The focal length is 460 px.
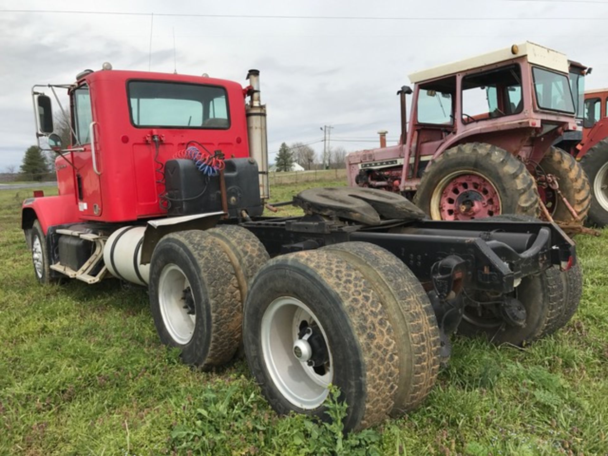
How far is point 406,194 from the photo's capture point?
24.2 feet

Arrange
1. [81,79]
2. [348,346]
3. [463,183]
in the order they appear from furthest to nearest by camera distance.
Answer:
[463,183], [81,79], [348,346]

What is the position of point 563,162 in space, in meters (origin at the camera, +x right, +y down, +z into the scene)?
(3.69, -0.93, 6.57)

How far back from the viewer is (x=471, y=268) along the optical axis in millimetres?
2264

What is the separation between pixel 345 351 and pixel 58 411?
192 centimetres

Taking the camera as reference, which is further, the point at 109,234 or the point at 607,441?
the point at 109,234

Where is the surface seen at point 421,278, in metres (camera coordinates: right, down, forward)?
(0.66, 0.28, 2.58)

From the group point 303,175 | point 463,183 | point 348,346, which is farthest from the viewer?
point 303,175

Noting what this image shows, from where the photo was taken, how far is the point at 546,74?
243 inches

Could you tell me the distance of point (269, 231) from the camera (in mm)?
3475

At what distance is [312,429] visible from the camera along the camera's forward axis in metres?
2.14

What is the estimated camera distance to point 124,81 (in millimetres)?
4473

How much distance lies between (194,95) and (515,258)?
383cm

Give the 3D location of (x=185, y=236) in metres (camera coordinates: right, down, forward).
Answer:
(-0.86, 0.06, 3.33)

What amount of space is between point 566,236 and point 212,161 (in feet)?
9.70

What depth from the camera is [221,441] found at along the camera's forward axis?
2223 millimetres

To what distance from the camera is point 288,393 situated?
247 cm

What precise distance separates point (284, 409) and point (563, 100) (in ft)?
20.1

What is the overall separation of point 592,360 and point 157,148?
4079 mm

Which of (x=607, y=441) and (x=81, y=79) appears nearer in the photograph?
(x=607, y=441)

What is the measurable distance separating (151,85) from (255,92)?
1.20m

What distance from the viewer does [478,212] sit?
5.65m

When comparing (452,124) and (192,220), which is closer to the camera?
(192,220)
